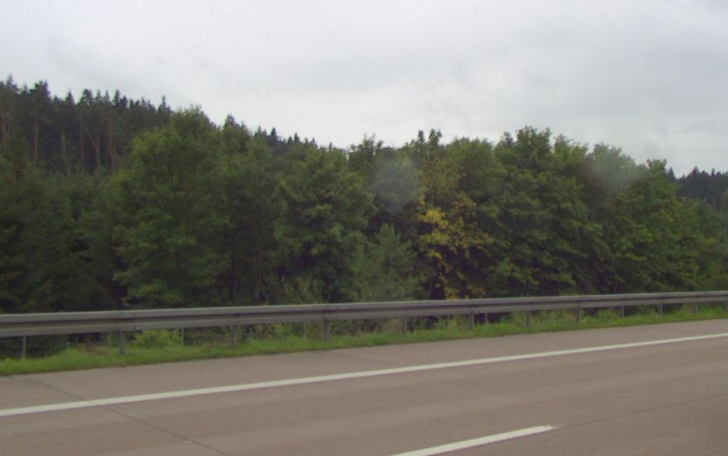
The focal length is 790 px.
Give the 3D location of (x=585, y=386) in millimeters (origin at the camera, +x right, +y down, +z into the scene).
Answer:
(2728, 1874, 9577)

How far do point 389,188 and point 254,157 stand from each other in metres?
10.8

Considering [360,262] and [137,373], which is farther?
[360,262]

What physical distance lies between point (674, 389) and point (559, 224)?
61.0 m

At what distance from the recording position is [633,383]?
9.87 metres

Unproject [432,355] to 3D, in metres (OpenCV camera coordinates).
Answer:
(1.13, 2.01, 12.87)

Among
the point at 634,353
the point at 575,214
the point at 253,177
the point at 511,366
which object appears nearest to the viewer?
the point at 511,366

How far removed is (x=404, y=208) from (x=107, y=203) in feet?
65.4

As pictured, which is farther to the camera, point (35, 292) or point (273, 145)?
point (273, 145)

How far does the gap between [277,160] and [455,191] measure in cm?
1674

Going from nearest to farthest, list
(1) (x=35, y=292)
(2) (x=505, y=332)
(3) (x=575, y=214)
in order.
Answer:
(2) (x=505, y=332) → (1) (x=35, y=292) → (3) (x=575, y=214)

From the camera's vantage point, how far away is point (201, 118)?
44593mm

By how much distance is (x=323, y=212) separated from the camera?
137 ft

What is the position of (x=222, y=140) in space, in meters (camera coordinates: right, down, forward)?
(-9.03, -5.36, 51.17)

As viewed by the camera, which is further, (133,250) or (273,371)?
(133,250)

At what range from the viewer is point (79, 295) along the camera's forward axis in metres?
55.0

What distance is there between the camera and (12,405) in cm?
828

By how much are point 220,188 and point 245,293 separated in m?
11.1

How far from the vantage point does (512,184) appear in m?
60.1

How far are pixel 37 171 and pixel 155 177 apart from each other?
22090 millimetres

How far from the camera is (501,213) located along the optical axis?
59.2m

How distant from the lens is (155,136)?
4426 cm

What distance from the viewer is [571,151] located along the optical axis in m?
66.8
